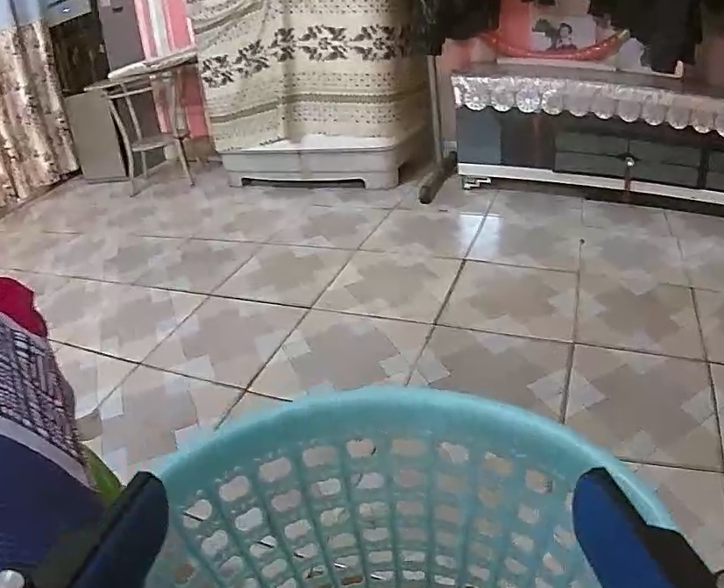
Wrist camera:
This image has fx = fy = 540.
**Find a covered chest. Give the pixel, then the depth in meters.**
(305, 61), 1.73 m

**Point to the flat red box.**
no flat red box in view

**I want to know how far the tiled floor located at (454, 307) is from the camera.**
1.22 m

**Say the depth of pixel (395, 148).**
1.87 m

**Give a pixel on a light blue basket, and its distance along the optical axis in meters.**
(279, 499), 0.27 m

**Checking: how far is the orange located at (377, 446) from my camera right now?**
can't see any orange

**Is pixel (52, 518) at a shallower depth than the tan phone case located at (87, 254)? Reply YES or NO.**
no tan phone case in view

**Which is the far one, pixel (87, 294) or pixel (596, 400)?**
pixel (87, 294)

